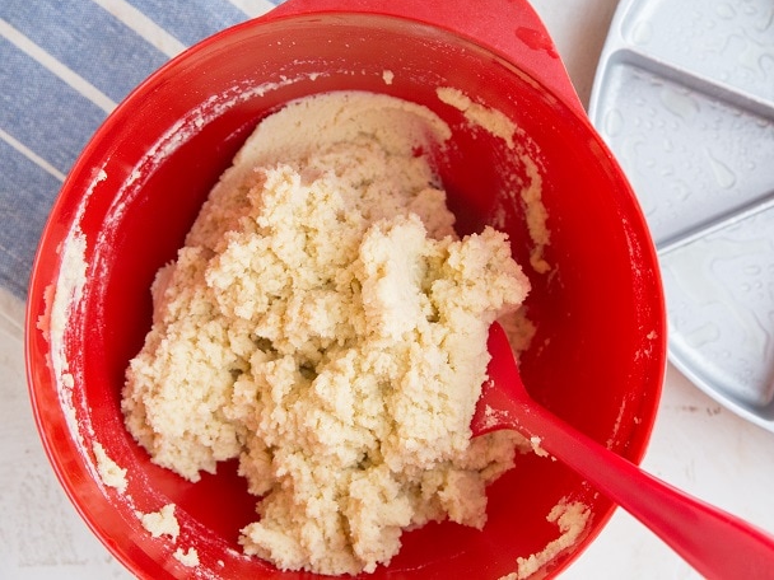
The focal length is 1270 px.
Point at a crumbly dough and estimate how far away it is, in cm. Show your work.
Location: (329, 336)
Endpoints: (325, 573), (336, 96)
Size in pixels = sqrt((336 - 325)^2 + (573 - 96)^2) = 477 px
Real size ≈ 16.5 cm
Distance from the camera = focal length * real size / size in pixels = 1270 * 16.5 / 477 = 43.9 cm
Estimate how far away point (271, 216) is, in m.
0.431
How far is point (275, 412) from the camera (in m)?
0.432
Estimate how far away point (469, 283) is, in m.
0.439
